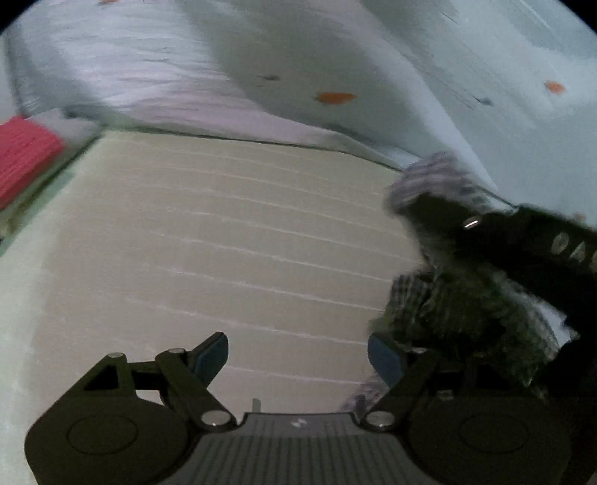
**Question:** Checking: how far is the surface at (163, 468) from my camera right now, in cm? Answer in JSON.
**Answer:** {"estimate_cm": 3.9}

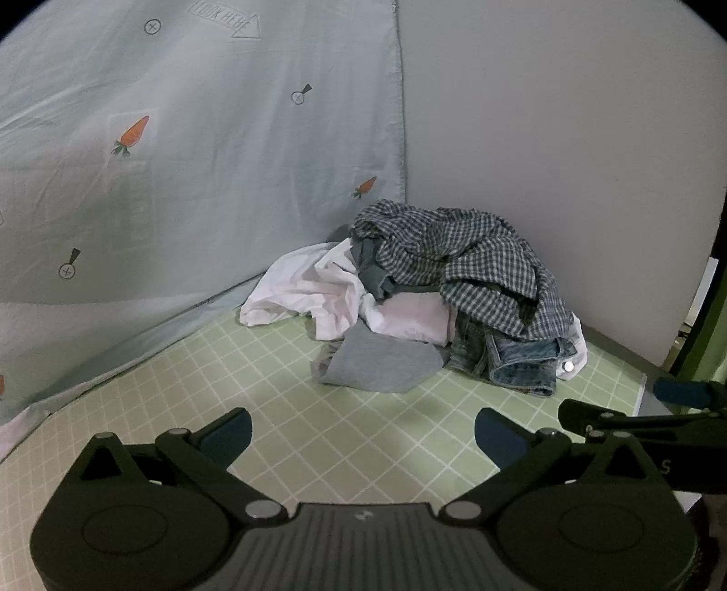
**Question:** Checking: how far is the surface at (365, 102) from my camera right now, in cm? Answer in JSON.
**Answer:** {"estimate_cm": 58.8}

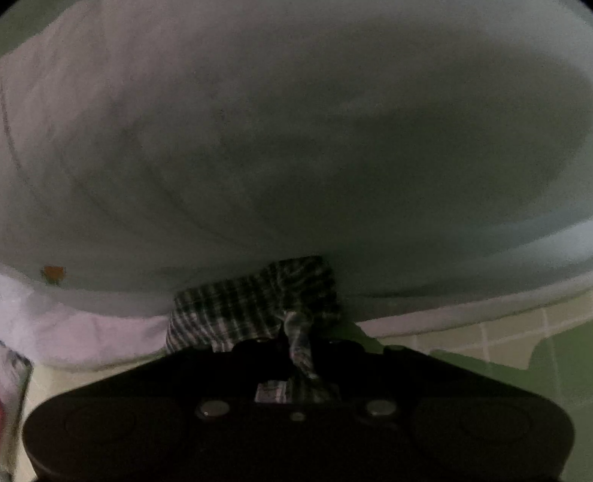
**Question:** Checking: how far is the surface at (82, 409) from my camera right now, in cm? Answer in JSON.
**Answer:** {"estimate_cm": 4.2}

